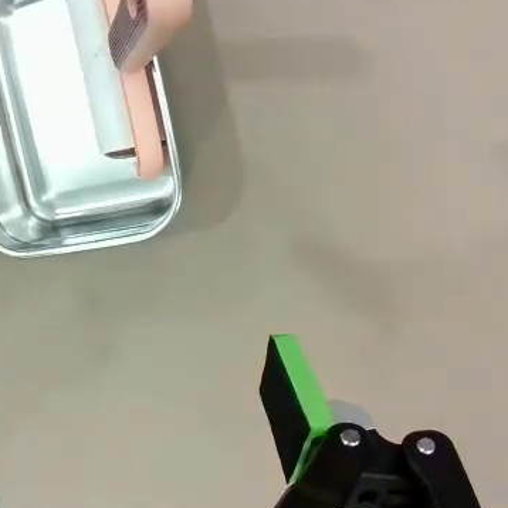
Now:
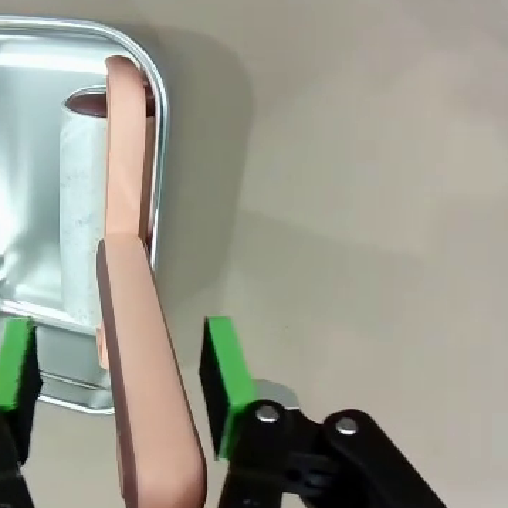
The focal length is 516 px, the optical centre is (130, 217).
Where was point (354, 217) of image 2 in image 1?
[302, 16]
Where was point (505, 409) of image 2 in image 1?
out of view
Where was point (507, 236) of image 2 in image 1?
out of view
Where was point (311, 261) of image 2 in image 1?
[288, 64]
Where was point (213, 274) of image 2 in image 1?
[218, 107]
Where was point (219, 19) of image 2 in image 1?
out of view
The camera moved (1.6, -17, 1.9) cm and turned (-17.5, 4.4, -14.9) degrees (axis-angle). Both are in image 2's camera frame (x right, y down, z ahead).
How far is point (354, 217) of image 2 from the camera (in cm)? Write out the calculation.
Same point in image 1: (302, 16)
Lens distortion: too large to triangulate
Depth by eye ≈ 22.4 cm
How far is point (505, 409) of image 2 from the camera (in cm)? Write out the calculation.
Same point in image 1: out of view, so can't triangulate
Depth by eye ≈ 23.8 cm
